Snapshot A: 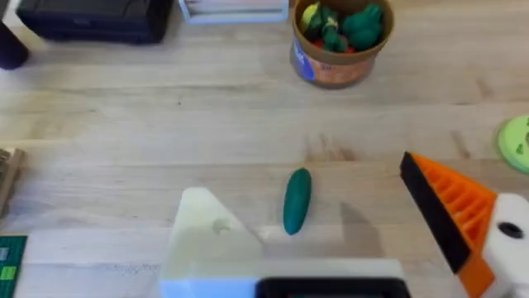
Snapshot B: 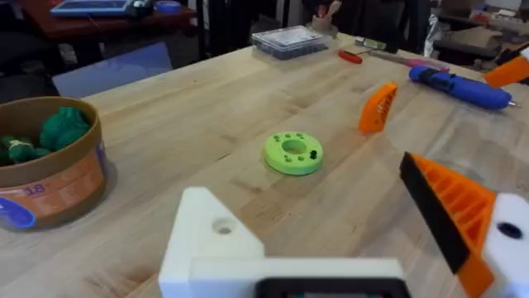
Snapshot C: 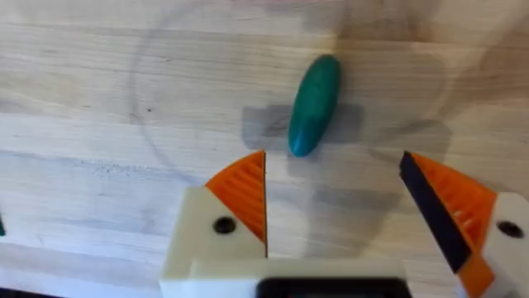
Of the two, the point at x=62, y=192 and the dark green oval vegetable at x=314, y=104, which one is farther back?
the point at x=62, y=192
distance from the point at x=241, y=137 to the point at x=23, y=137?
0.249 m
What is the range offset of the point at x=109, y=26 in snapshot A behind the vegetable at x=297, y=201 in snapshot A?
0.099 m
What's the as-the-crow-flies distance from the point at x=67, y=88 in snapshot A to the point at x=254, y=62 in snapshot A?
0.317 m
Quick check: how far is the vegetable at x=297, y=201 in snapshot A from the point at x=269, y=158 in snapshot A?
0.083 m
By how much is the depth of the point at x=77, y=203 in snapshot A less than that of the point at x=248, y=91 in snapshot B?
0.201 m
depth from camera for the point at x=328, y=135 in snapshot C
0.285 m
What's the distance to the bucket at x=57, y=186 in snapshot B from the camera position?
0.308 m
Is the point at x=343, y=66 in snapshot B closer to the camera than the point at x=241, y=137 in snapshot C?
no
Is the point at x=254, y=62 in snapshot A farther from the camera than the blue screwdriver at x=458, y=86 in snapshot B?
no
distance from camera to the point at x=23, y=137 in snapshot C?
0.337 m
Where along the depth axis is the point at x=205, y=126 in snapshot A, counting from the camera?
0.471 m
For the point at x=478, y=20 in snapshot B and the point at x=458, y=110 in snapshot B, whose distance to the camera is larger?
the point at x=478, y=20 in snapshot B
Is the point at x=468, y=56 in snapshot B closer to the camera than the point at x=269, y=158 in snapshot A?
no
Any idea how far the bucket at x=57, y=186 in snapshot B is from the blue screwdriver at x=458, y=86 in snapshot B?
0.749 m
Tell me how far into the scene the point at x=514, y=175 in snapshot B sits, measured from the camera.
0.467 m
